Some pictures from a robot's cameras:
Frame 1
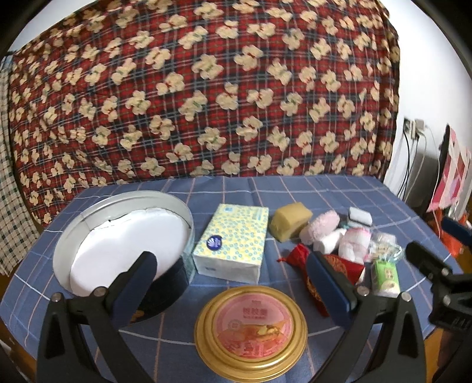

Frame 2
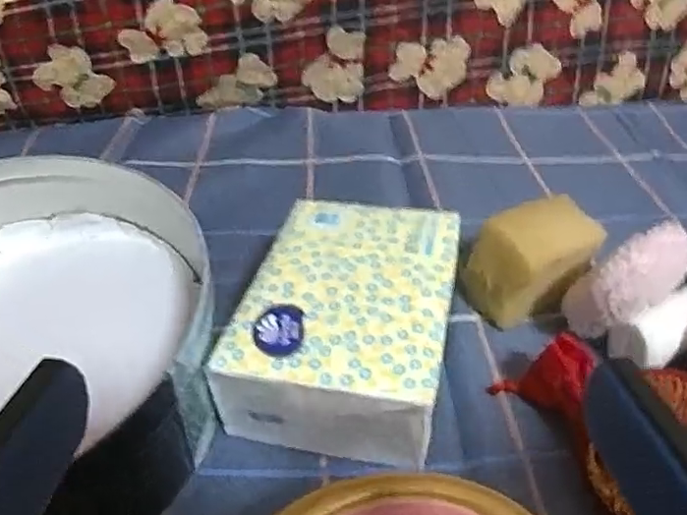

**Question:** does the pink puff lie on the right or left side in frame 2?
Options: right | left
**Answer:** right

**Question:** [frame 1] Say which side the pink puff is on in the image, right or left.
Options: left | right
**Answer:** right

